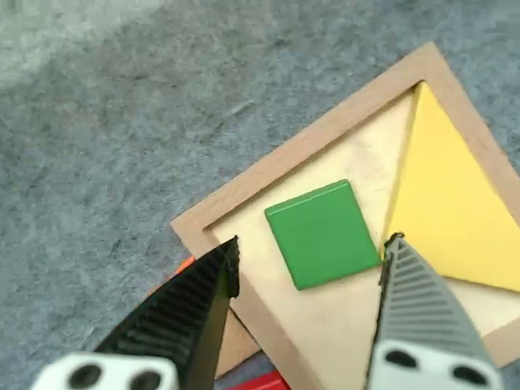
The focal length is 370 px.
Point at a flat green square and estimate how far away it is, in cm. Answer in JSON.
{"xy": [322, 234], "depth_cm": 14.2}
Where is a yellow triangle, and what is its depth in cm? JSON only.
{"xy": [451, 211], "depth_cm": 13.6}
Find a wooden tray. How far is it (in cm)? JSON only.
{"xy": [325, 131], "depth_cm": 13.5}
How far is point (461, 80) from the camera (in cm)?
13.7
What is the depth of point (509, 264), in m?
0.137
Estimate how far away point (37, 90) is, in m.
0.154
